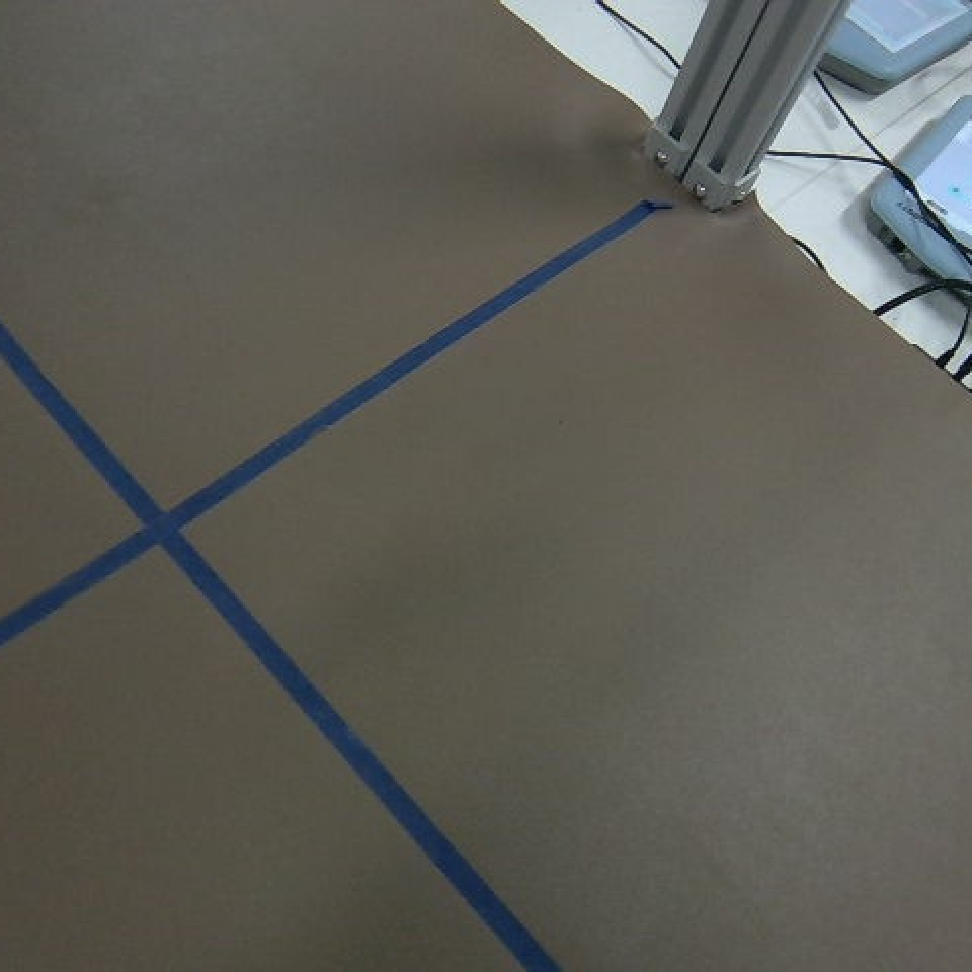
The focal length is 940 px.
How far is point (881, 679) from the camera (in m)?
0.443
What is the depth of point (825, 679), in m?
0.437
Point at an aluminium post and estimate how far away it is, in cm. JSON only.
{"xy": [738, 92], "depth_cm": 51.8}
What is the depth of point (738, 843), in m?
0.391
